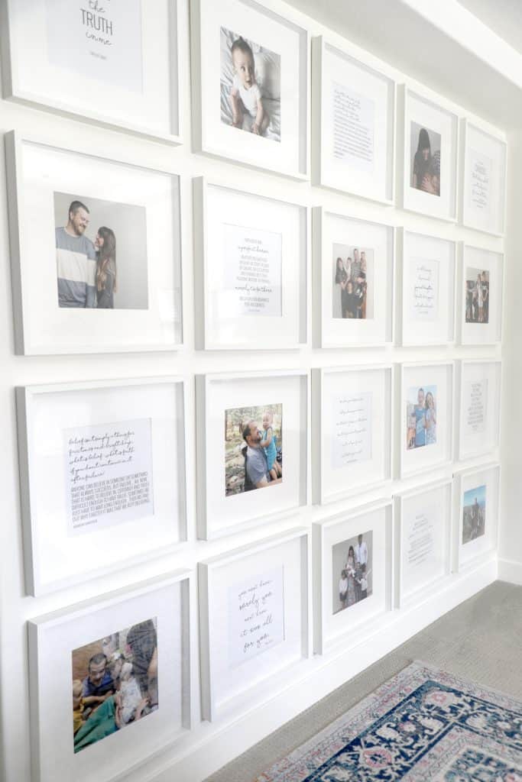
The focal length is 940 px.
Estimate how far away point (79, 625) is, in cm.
223.1
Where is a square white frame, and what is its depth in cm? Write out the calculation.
Position in the image: (46, 278)
Endpoints: (26, 134), (126, 351)
Span in the image = sqrt((126 - 26)^2 + (351 - 134)^2) = 239 px
Physical span: about 55.5 cm
Depth = focal length * physical span / span in the image = 940 * 55.5 / 239 = 218.3 cm
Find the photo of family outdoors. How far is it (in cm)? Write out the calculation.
Position in the image: (115, 682)
Endpoints: (76, 751), (149, 619)
Span in the image = sqrt((149 - 76)^2 + (751 - 619)^2) = 151 px
Physical span: about 36.8 cm
Depth = focal length * physical span / span in the image = 940 * 36.8 / 151 = 229.1 cm
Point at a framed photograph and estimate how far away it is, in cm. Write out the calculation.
Position in the image: (92, 252)
Endpoints: (54, 147), (128, 350)
Span in the image = sqrt((128 - 54)^2 + (350 - 147)^2) = 216 px
Physical span: about 50.8 cm
Depth = focal length * physical span / span in the image = 940 * 50.8 / 216 = 221.1 cm
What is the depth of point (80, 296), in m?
2.198
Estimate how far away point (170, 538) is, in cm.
244.8
